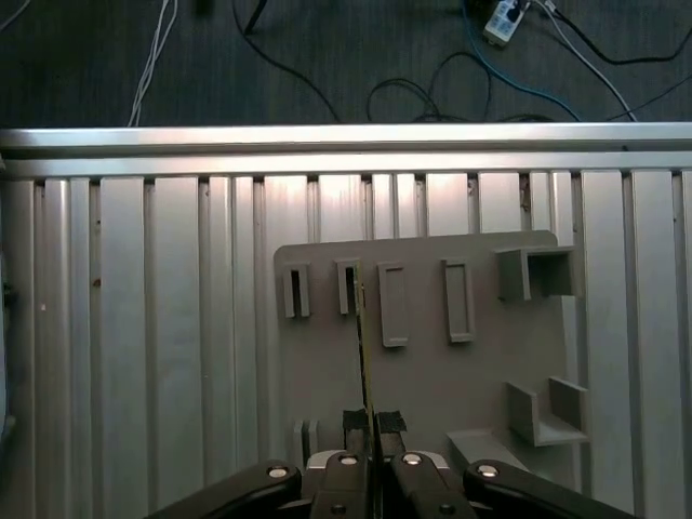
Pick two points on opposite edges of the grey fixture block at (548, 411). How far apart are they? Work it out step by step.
True size: about 4.9 cm
Opposite edges: (508, 413), (585, 410)
Apparent size = sqrt((585 - 508)^2 + (413 - 410)^2) = 77 px
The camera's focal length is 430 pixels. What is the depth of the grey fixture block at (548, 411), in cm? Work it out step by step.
Distance = focal length * true size / apparent size = 430 * 4.9 / 77 = 27.4 cm
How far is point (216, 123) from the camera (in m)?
1.157
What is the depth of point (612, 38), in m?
1.209
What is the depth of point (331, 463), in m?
0.111
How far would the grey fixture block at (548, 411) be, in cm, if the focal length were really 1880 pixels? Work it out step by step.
Distance = focal length * true size / apparent size = 1880 * 4.9 / 77 = 119.6 cm
